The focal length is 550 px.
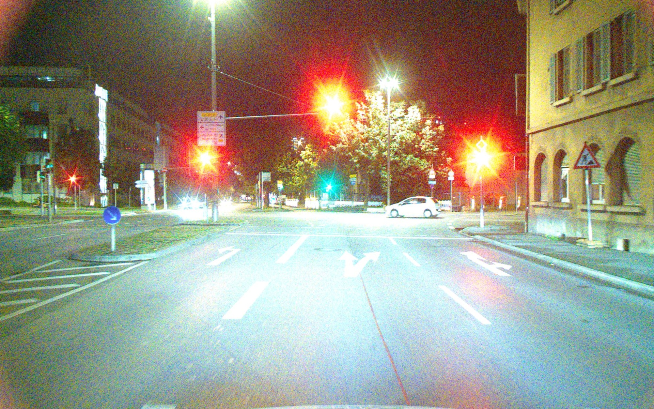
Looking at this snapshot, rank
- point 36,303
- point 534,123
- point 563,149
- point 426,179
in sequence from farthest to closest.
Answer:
point 426,179, point 534,123, point 563,149, point 36,303

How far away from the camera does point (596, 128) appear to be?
16722 mm

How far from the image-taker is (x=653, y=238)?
13.9 metres

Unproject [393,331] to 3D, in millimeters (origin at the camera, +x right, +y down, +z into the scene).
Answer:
(724, 1460, 6464)

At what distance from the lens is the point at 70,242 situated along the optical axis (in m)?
18.4

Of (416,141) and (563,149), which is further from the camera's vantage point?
(416,141)

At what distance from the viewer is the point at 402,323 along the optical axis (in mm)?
7009

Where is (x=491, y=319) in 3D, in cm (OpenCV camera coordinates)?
(209, 148, 724)

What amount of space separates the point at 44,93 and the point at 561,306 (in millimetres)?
84696

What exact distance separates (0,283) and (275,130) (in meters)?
70.1

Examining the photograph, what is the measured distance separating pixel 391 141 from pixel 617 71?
42903 mm

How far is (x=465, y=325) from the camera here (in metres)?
6.80

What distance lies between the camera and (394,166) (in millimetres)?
60891

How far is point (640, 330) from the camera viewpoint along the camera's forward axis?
6.76 meters

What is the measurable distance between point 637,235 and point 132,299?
41.9 feet

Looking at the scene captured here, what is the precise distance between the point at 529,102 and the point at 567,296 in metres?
14.2

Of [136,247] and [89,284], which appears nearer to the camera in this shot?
[89,284]

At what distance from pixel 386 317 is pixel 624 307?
12.1 ft

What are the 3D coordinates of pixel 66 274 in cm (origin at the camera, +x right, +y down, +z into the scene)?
(-517, 137, 1072)

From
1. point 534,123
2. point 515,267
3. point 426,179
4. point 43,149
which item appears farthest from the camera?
point 43,149

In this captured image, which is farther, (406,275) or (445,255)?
(445,255)

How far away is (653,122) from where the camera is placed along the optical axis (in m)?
13.9

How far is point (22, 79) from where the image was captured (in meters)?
79.2
